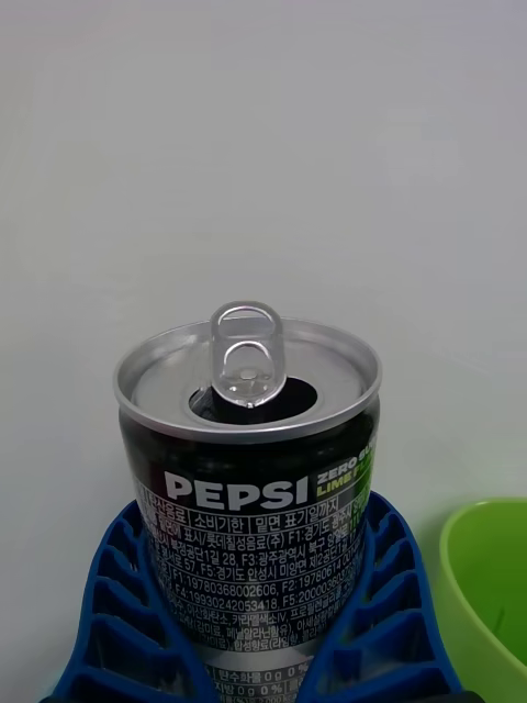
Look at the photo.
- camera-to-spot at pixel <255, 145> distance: 0.174 meters
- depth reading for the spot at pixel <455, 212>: 0.225 meters
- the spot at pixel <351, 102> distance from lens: 0.184 meters
